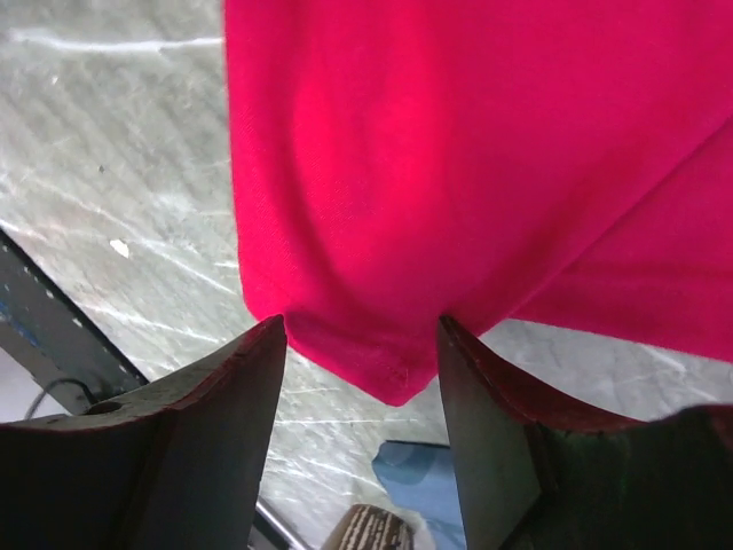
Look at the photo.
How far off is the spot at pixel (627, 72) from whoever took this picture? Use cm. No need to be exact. 9 cm.
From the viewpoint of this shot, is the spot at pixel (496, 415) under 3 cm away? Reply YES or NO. NO.
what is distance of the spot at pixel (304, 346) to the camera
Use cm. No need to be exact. 17 cm.
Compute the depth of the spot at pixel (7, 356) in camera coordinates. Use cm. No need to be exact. 32 cm.
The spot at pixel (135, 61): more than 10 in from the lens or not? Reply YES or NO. NO.
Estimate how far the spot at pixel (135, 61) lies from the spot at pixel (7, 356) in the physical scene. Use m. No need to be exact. 0.30 m.
